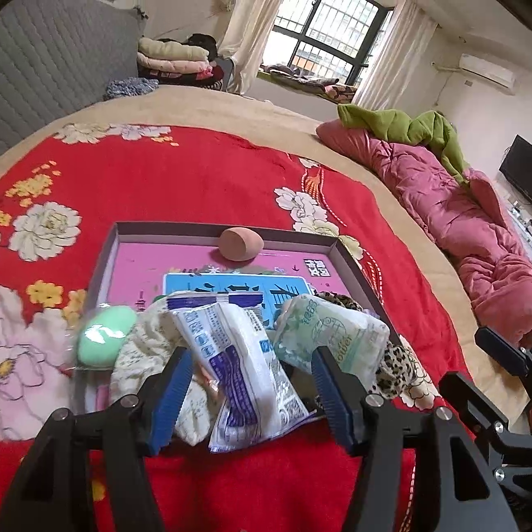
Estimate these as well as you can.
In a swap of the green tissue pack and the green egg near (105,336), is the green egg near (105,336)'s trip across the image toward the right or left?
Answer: Right.
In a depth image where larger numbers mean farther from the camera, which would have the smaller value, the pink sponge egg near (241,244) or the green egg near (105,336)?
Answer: The green egg.
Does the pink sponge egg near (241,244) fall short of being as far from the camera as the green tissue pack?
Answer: No.
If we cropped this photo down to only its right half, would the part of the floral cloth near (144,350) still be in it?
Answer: No.
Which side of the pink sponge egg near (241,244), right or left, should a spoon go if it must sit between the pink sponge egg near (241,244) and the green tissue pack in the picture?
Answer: Right.
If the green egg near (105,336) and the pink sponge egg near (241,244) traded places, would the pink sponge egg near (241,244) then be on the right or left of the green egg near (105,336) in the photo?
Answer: Left.
